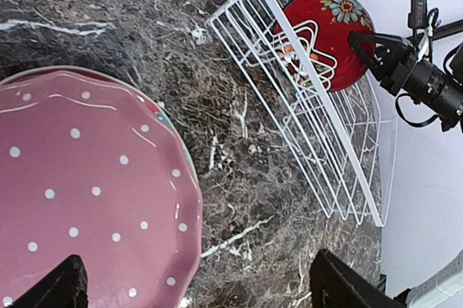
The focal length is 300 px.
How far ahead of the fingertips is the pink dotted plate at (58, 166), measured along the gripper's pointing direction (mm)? 84 millimetres.
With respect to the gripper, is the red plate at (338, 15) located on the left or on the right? Right.
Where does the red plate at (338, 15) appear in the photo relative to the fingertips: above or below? Above.
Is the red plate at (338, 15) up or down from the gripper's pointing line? Up.
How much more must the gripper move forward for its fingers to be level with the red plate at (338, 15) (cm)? 33.7 centimetres.
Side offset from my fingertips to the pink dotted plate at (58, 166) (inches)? 3.5 inches left.
